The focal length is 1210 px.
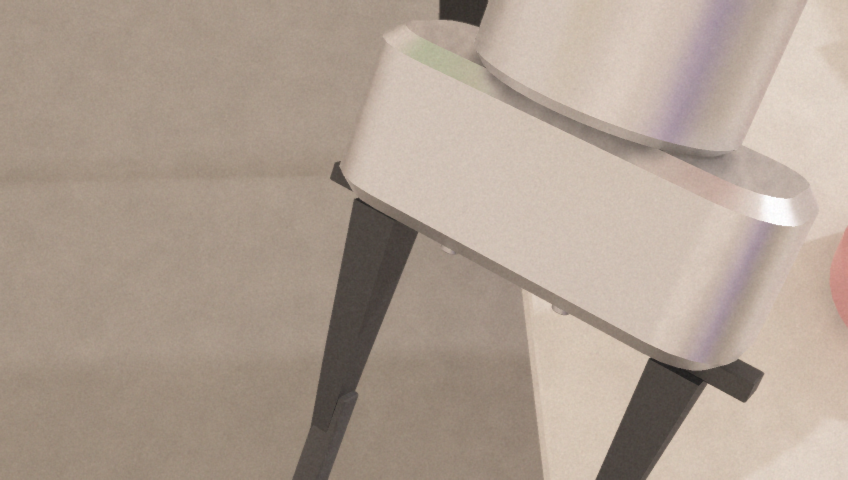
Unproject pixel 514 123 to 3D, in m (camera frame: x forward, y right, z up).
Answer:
(0.296, 0.022, 0.029)

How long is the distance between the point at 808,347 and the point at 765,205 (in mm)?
495

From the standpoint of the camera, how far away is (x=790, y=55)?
90.2 centimetres

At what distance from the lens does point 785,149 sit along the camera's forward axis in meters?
0.843

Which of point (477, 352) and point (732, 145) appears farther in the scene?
point (477, 352)

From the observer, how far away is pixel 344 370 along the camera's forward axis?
0.360 m

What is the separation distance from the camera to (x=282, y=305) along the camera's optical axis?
65.22 inches

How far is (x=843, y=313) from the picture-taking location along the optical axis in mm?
745

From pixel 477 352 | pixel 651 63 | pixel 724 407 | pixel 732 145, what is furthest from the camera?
pixel 477 352

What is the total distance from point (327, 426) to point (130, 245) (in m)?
1.407

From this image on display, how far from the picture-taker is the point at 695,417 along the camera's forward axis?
0.709 meters

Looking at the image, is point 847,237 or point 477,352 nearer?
point 847,237

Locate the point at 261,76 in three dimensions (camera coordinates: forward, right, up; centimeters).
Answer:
(193.5, -26.0, 26.2)

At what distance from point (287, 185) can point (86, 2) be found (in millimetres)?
549

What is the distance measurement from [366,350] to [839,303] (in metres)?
0.472

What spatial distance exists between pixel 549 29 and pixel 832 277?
538 millimetres

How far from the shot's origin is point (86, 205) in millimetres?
1765

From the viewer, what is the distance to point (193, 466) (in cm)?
150.3

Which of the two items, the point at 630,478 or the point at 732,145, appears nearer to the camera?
the point at 732,145

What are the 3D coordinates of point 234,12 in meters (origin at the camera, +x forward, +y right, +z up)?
(2.030, -0.318, 0.382)

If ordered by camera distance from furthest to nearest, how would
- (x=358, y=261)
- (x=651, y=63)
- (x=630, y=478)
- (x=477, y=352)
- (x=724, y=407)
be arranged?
(x=477, y=352)
(x=724, y=407)
(x=358, y=261)
(x=630, y=478)
(x=651, y=63)

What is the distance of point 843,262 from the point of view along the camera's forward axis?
29.20 inches

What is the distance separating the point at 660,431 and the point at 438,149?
9.3 centimetres
